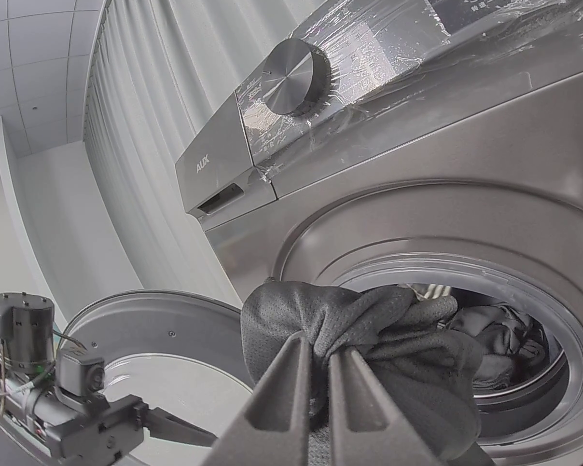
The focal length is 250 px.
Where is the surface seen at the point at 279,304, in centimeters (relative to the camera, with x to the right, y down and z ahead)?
(-0.5, 2.9, 10.0)

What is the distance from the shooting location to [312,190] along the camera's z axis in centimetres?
21.7

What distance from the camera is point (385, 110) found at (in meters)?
0.144

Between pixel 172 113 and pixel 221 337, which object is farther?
pixel 172 113

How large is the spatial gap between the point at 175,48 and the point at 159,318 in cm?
131.2

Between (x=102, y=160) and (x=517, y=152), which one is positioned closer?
(x=517, y=152)

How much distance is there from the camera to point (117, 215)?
10.325 ft

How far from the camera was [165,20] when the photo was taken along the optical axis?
980 millimetres

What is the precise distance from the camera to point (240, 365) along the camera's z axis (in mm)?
338

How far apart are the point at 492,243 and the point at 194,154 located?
1.156 ft

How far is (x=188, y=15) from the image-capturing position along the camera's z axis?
34.05 inches

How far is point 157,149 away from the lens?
1.528 m

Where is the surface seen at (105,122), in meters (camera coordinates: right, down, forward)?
(-2.089, -1.153, 2.266)

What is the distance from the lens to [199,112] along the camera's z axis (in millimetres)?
1063

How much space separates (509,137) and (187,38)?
1.335 meters

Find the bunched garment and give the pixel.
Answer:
(392,335)

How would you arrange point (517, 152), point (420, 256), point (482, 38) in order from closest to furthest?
point (482, 38), point (517, 152), point (420, 256)

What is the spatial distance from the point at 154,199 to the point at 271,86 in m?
2.031
